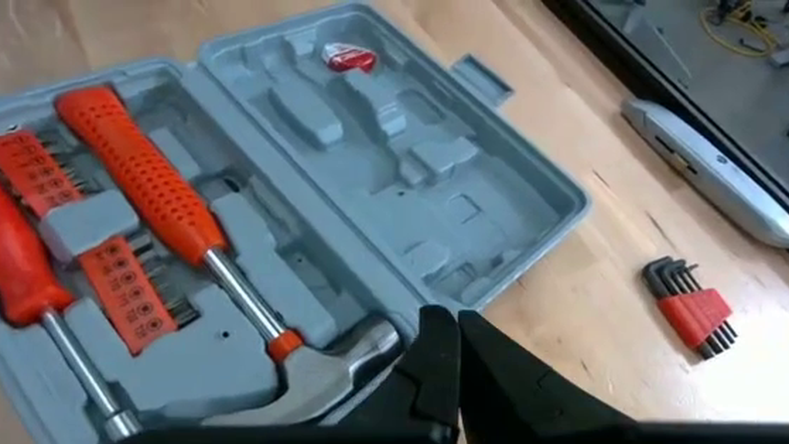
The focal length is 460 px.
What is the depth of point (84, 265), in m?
0.174
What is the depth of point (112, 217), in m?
0.187
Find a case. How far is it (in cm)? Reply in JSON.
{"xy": [390, 204], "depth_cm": 23.6}
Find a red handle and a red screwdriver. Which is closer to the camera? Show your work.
Red handle: at (170, 205), depth ≈ 19.2 cm
Red screwdriver: at (3, 248), depth ≈ 16.5 cm
Compare the depths: 16.5 < 19.2
Answer: red screwdriver
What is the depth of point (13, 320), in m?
0.157
